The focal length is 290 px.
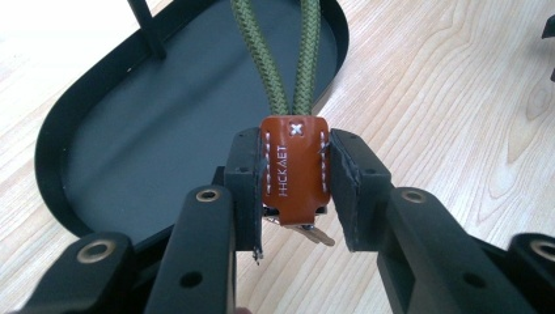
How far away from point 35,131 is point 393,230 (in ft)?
0.949

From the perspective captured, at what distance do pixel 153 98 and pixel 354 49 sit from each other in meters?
0.202

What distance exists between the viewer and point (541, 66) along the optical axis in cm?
31.1

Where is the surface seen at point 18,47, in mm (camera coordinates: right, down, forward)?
(-233, -99, 255)

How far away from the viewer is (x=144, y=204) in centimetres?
23.2

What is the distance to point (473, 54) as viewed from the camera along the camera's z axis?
30.6 centimetres

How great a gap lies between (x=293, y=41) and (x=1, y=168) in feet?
0.907

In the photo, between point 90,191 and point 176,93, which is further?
point 176,93

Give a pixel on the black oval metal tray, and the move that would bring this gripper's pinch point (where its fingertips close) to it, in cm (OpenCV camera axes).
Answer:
(85, 123), offset (-17.5, -3.1, 13.1)

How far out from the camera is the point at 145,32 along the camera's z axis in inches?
9.09

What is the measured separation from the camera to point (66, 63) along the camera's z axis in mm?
256

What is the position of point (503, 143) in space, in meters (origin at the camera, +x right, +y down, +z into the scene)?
(0.225, -0.014, 0.281)

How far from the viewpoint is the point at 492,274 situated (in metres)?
0.052

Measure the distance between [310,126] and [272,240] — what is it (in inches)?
6.26

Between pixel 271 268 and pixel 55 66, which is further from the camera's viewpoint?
pixel 55 66

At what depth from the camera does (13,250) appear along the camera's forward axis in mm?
214

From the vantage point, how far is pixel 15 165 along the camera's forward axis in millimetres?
229

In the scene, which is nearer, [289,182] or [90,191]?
[289,182]
